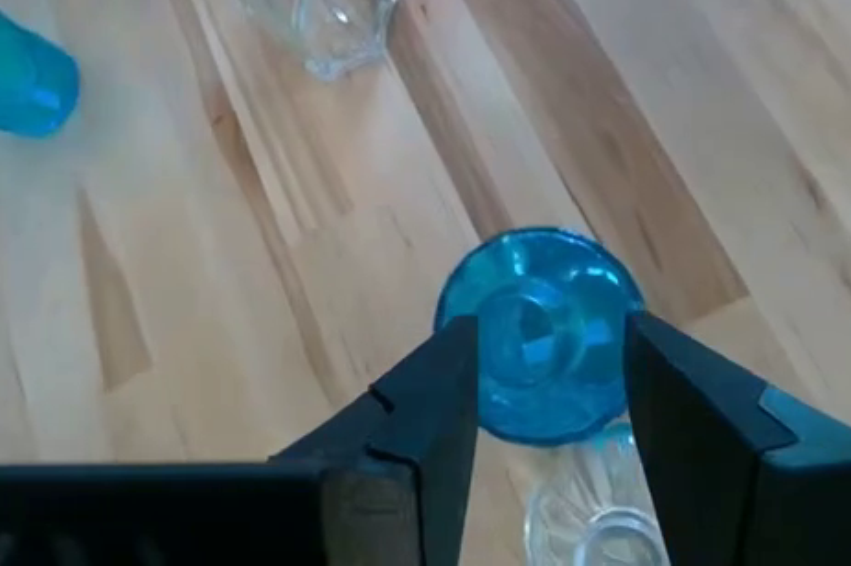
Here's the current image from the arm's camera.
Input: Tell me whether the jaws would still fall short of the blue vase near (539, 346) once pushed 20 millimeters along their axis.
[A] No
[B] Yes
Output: [B]
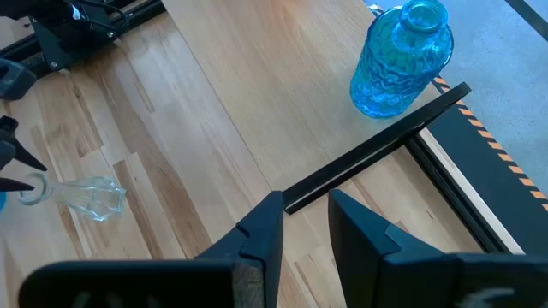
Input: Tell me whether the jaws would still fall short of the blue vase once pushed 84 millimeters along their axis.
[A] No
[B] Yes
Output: [B]
